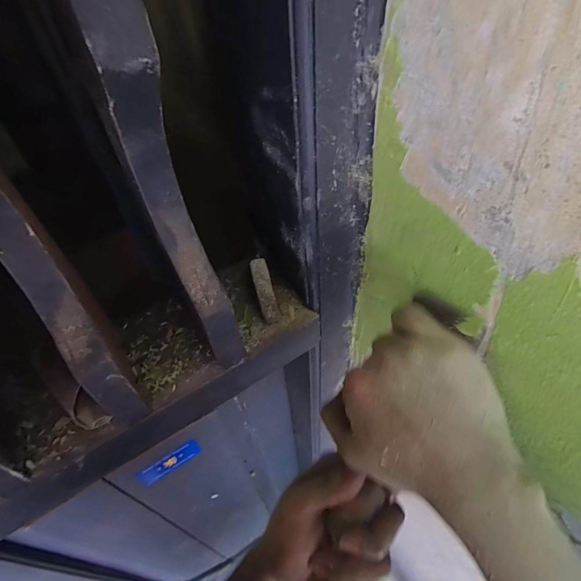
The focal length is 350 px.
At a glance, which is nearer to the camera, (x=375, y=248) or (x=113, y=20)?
(x=113, y=20)

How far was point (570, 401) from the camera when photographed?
17.9 centimetres

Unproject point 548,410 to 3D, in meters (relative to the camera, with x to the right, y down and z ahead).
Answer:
(0.142, 0.066, 0.194)

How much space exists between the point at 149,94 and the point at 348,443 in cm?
21.3

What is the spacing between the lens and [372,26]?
6.75 inches

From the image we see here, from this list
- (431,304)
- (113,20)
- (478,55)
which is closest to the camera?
(113,20)

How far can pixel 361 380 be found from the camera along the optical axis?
0.212 m

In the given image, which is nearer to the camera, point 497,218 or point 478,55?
point 478,55

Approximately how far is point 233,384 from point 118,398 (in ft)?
0.294

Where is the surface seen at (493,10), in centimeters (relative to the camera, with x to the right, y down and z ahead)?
(7.6, -10.5, 13.2)

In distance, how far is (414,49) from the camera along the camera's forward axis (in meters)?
0.165

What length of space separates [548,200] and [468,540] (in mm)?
170

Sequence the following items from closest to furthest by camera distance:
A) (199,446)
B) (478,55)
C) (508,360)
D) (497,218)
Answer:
(478,55) < (497,218) < (508,360) < (199,446)

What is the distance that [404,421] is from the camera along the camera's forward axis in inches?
7.68

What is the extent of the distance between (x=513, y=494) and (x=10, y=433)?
301mm

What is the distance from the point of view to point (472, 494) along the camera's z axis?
18.1 centimetres

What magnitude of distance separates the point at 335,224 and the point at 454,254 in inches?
3.22

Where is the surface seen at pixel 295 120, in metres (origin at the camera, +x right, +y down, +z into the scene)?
(0.003, -0.092, 0.191)

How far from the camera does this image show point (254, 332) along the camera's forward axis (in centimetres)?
28.7

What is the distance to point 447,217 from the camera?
0.635ft

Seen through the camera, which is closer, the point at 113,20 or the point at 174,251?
the point at 113,20

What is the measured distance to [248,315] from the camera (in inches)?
11.71

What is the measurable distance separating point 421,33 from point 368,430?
203 millimetres
